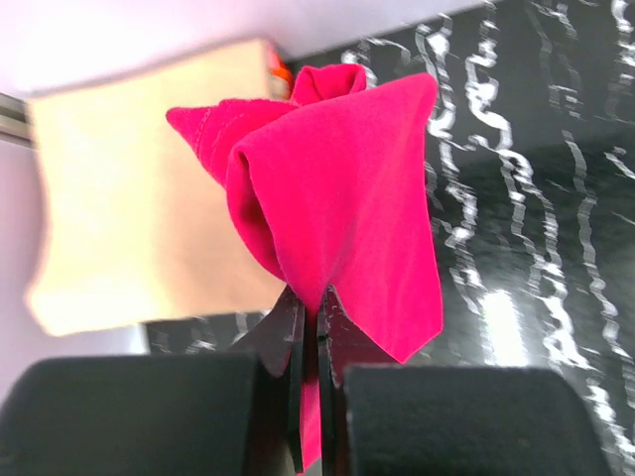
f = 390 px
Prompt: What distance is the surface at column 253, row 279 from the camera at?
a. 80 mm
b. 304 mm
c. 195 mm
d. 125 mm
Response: b.

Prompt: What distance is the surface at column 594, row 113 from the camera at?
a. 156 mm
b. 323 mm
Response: b.

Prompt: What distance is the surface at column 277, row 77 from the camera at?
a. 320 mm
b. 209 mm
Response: a.

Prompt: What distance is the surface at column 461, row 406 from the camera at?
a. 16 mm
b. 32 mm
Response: b.

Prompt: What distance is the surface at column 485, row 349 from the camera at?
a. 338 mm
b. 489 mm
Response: a.

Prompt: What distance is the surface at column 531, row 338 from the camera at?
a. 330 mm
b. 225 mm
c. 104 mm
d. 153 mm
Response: a.

